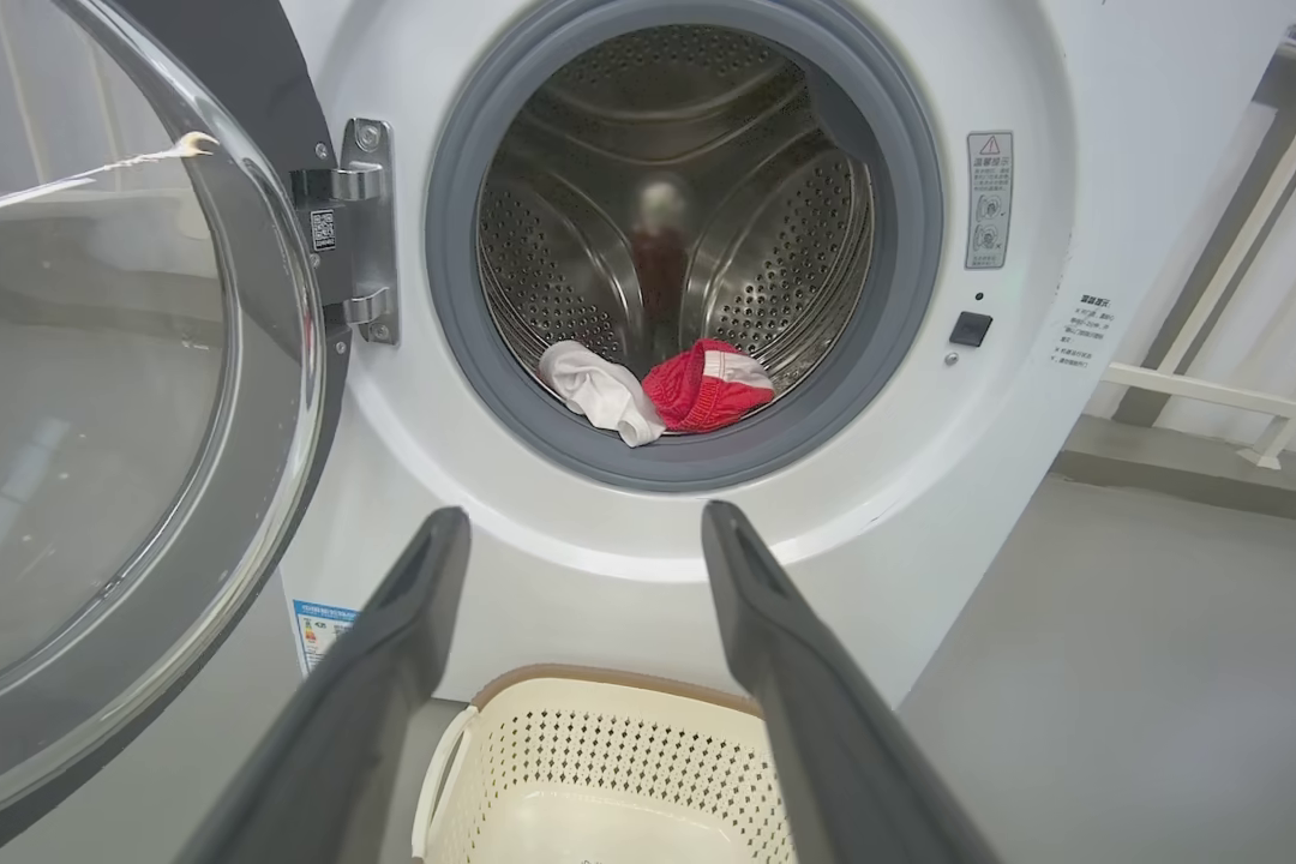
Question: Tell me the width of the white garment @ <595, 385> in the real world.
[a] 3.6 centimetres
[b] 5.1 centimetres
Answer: [b]

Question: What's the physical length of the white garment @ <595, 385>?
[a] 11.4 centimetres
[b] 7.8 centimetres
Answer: [a]

